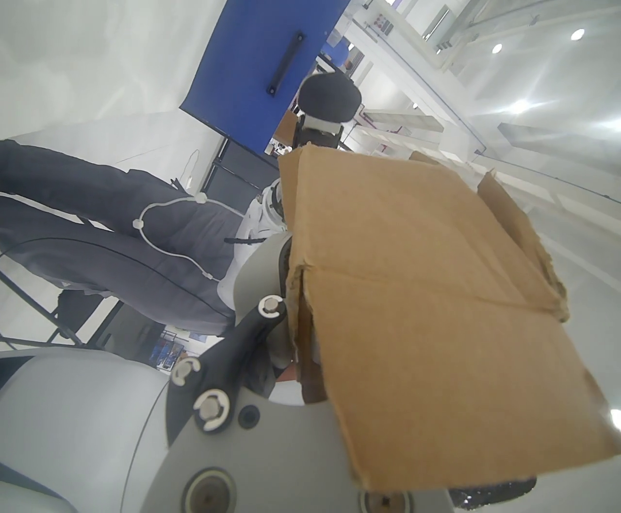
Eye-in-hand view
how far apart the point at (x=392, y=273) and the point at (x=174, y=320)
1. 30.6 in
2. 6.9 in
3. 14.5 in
1
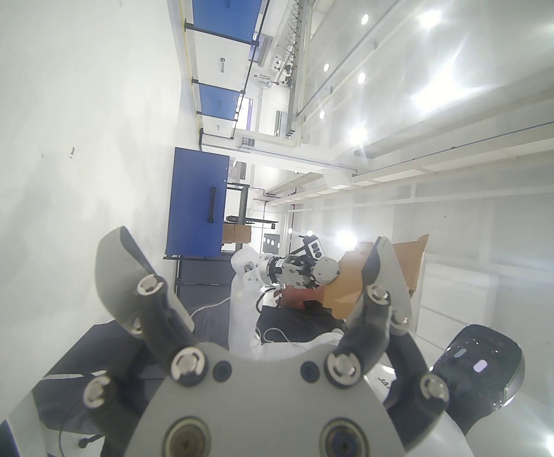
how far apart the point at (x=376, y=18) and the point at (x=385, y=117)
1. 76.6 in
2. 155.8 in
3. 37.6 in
1
